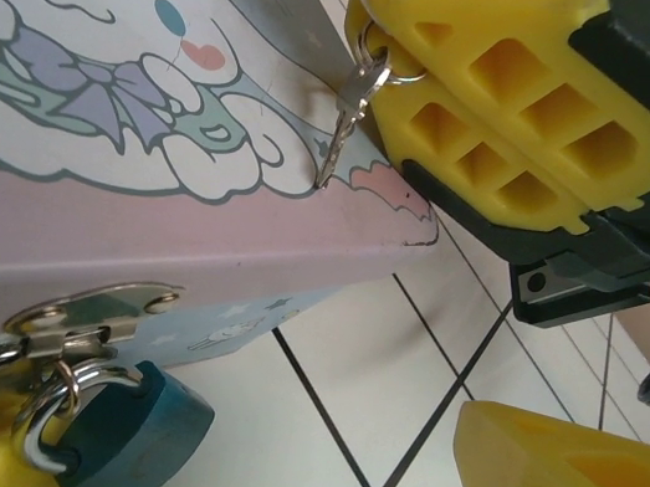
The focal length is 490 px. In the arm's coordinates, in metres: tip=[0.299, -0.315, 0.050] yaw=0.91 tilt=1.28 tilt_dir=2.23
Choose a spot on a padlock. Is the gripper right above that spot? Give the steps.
Padlock: at (139, 429)
Spot straight below the gripper: (152, 475)
Error right in the picture ≈ -0.021 m
Error up in the picture ≈ -0.004 m
Picture right, in the arm's axes = (cos(yaw), sin(yaw)) = (cos(0.91), sin(0.91)) = (0.614, 0.790)
Picture up, in the arm's axes = (-sin(yaw), cos(yaw)) = (-0.790, 0.614)
Move = error right × picture right + error up × picture up = -0.021 × (0.614, 0.790) + (-0.004) × (-0.790, 0.614) = (-0.010, -0.019) m
Target = tip + move = (0.299, -0.315) + (-0.010, -0.019) = (0.289, -0.334) m
Distance to move = √((-0.010)² + (-0.019)²) = 0.021 m
Lined up (within 0.02 m)? 0.021 ≥ 0.02, so no
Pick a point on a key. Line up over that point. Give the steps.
Key: at (368, 77)
Spot straight below the gripper: (152, 475)
Error right in the picture ≈ -0.013 m (as if seen from straight overhead; perspective puts the point's pixel right of the landing spot)
Error up in the picture ≈ 0.049 m
Picture right, in the arm's axes = (cos(yaw), sin(yaw)) = (cos(0.91), sin(0.91)) = (0.614, 0.790)
Picture up, in the arm's axes = (-sin(yaw), cos(yaw)) = (-0.790, 0.614)
Move = error right × picture right + error up × picture up = -0.013 × (0.614, 0.790) + 0.049 × (-0.790, 0.614) = (-0.047, 0.020) m
Target = tip + move = (0.299, -0.315) + (-0.047, 0.020) = (0.252, -0.295) m
Distance to move = √((-0.047)² + 0.020²) = 0.051 m
Lined up before moving (within 0.02 m)? 0.051 ≥ 0.02, so no
